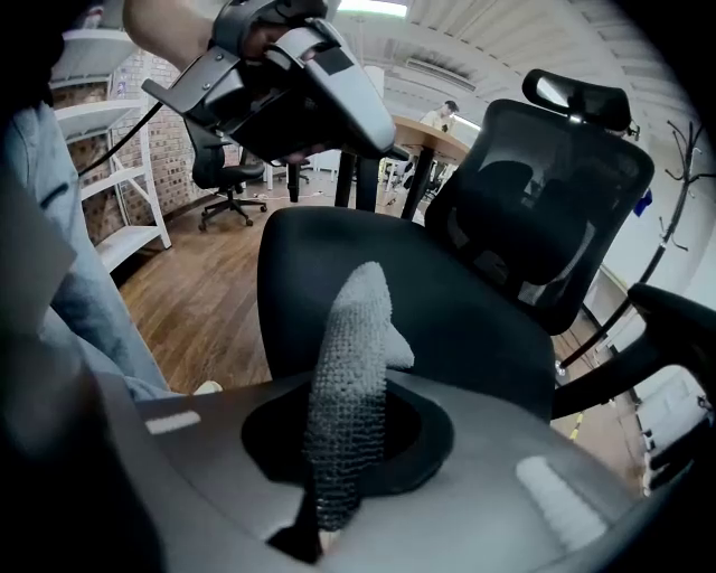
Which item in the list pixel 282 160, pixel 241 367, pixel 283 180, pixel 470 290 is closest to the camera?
pixel 282 160

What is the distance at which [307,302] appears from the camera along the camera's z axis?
0.527 feet

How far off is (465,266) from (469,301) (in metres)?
0.158

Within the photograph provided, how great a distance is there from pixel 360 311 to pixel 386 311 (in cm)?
1.4

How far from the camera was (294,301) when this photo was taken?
0.161 m

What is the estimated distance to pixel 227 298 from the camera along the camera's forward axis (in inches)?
26.59

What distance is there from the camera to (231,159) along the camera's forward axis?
1696 mm

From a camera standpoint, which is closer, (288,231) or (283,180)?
(288,231)

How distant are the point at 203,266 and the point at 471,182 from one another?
4.250 ft

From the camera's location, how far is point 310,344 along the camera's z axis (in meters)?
0.137

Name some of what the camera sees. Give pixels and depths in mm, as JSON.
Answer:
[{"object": "grey knitted cloth", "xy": [359, 325], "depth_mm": 85}]

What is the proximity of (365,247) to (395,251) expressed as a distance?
5.7 centimetres

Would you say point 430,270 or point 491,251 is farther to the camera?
point 491,251

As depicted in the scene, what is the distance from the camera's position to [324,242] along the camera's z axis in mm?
240

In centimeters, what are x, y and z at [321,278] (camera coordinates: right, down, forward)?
(-3.8, -0.6, 18.8)

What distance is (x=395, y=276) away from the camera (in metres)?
0.226

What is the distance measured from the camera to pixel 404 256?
0.908 feet

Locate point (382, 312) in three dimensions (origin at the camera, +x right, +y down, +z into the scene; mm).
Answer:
(15, 16, 90)
